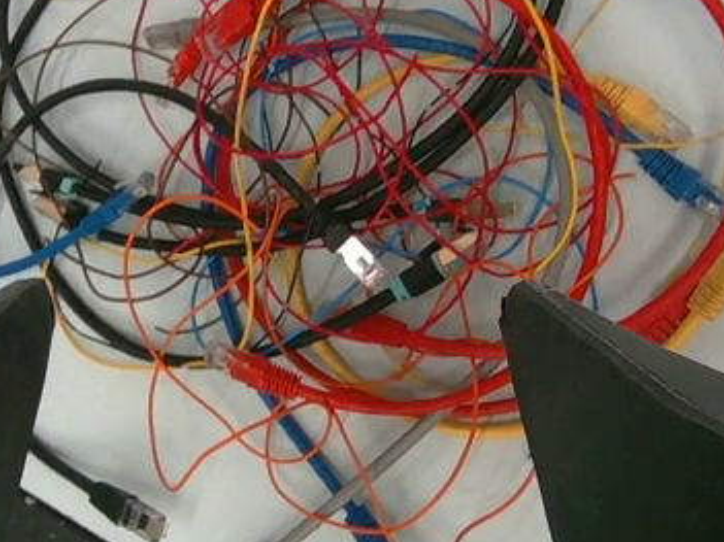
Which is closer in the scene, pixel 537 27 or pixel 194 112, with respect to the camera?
pixel 537 27

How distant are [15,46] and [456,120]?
0.802 feet

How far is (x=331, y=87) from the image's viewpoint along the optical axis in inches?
14.73

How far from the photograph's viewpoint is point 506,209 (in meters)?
0.35

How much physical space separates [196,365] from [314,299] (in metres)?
0.06

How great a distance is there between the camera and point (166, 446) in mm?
385

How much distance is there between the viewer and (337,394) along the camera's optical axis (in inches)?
13.78

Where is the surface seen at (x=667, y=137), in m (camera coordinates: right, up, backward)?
(0.124, 0.055, -0.340)

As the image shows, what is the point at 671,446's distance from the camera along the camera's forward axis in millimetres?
91

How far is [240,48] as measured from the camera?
36.9 cm

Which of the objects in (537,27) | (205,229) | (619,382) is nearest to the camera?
(619,382)

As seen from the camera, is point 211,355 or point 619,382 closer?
point 619,382

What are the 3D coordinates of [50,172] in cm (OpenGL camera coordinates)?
(-15.9, 5.0, -39.6)

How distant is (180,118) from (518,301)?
0.29 m

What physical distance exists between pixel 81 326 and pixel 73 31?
15.7 cm

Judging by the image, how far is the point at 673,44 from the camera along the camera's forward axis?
1.138 feet

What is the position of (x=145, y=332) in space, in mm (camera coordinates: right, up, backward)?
(-106, -30, -389)

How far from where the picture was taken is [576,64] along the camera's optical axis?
1.103 ft

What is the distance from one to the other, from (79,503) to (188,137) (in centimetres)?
18.9

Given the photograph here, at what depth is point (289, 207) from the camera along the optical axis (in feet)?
1.19

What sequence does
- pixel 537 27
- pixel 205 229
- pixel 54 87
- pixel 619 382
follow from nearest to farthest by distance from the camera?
pixel 619 382 < pixel 537 27 < pixel 205 229 < pixel 54 87

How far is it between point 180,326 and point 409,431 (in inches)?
4.69

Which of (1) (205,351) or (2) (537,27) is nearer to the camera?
(2) (537,27)
